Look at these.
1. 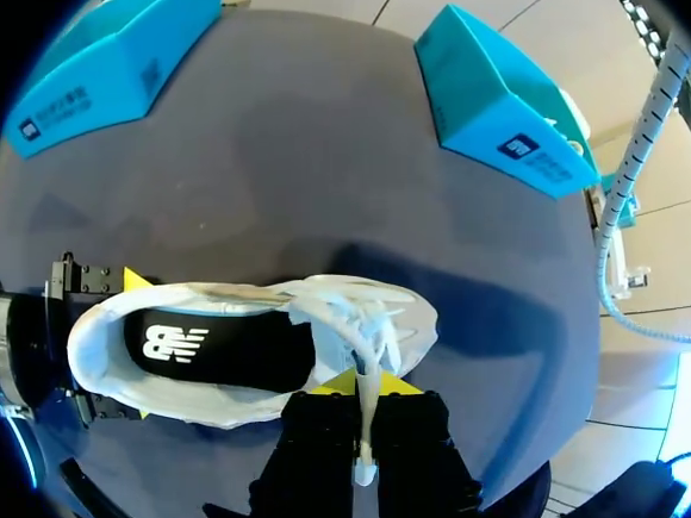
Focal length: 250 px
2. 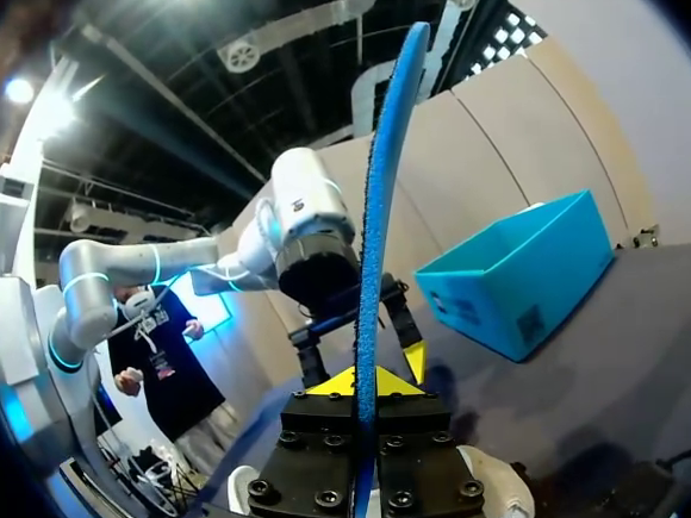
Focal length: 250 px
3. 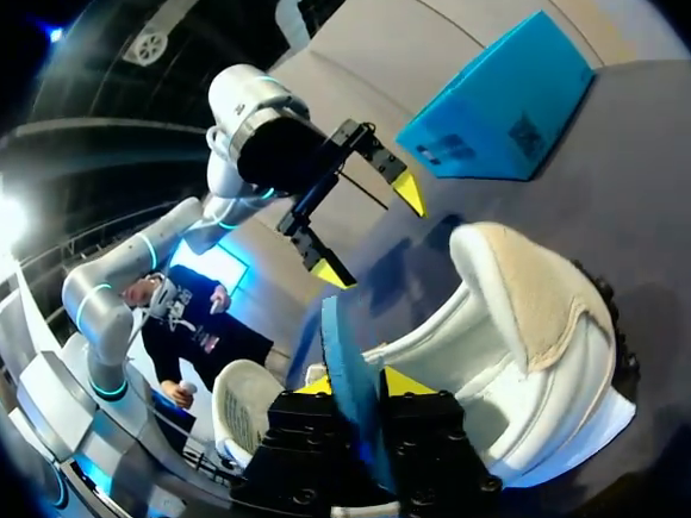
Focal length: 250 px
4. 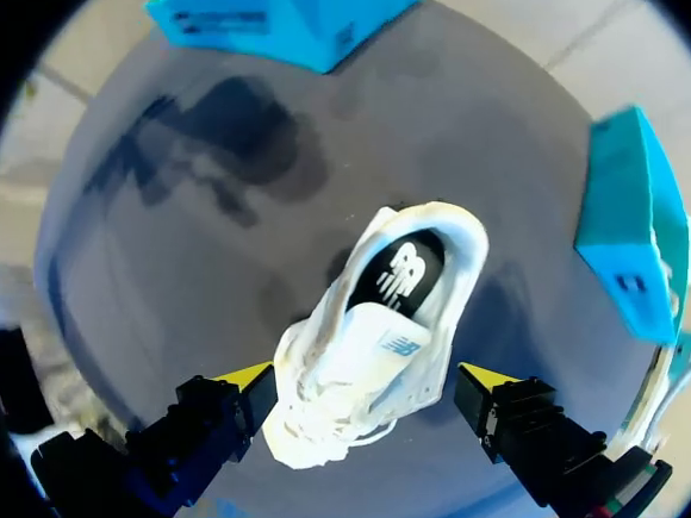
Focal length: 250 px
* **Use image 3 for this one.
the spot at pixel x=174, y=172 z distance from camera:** 428.7 cm
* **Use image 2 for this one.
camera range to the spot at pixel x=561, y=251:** 26.1 cm
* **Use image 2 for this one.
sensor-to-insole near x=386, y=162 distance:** 7.4 cm
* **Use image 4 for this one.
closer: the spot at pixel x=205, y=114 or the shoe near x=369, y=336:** the shoe near x=369, y=336
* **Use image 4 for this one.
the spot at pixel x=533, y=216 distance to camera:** 25.1 cm
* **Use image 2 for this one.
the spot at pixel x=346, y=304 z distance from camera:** 25.4 cm
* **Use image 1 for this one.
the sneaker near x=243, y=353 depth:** 17.0 cm
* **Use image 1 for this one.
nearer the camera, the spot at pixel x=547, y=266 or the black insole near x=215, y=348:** the black insole near x=215, y=348
